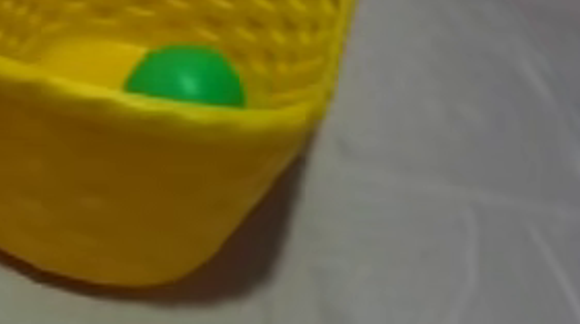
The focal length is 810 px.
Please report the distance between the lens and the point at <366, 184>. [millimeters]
448mm or so.
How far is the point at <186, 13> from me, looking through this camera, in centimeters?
46.6cm or so.
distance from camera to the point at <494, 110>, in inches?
It's about 22.0in away.
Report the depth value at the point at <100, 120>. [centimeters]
The point at <100, 120> sits about 26.3cm away.
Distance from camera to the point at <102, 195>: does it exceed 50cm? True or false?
False.
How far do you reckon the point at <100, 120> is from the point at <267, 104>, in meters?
Somewhere around 0.184m.
